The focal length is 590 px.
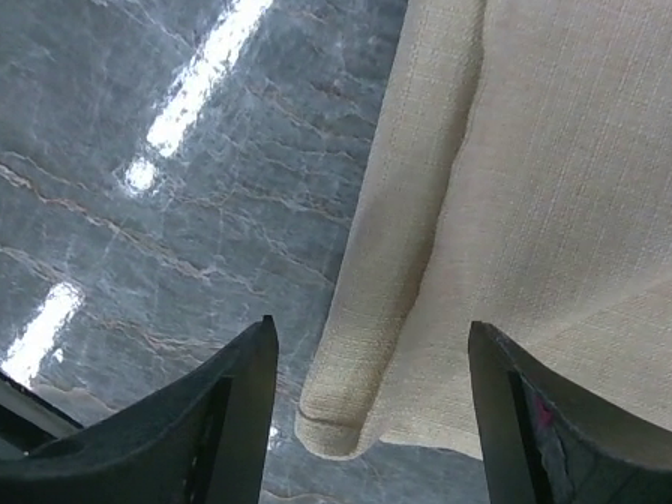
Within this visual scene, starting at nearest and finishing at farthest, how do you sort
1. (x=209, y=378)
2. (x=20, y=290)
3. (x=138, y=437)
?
(x=138, y=437) → (x=209, y=378) → (x=20, y=290)

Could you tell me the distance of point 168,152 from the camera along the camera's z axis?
169mm

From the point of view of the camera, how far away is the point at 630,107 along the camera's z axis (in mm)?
148

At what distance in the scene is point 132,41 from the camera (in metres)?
0.16

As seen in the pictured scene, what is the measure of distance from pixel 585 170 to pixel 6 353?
19.1 cm

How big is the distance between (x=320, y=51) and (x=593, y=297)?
0.10 metres

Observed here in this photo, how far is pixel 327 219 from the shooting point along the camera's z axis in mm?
170

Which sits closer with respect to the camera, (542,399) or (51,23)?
(542,399)

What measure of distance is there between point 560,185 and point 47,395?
180 millimetres

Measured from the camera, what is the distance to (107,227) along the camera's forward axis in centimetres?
18.0

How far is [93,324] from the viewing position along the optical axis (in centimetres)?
19.3

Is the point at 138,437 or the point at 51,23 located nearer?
the point at 138,437

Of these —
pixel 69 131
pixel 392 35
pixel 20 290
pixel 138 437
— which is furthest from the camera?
pixel 20 290

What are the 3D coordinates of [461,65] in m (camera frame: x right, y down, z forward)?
(0.032, -0.047, 0.145)

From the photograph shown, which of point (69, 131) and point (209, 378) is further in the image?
point (69, 131)

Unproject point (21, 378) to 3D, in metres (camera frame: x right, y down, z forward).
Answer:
(-0.105, 0.043, 0.204)

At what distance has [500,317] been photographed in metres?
0.17

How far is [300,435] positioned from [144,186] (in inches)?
3.53

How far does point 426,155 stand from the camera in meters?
0.15

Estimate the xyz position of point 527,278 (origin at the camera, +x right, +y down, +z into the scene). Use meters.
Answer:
(0.056, 0.008, 0.169)

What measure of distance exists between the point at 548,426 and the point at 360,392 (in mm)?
105

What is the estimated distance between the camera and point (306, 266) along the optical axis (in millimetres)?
176

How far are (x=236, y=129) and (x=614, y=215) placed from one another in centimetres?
10.8
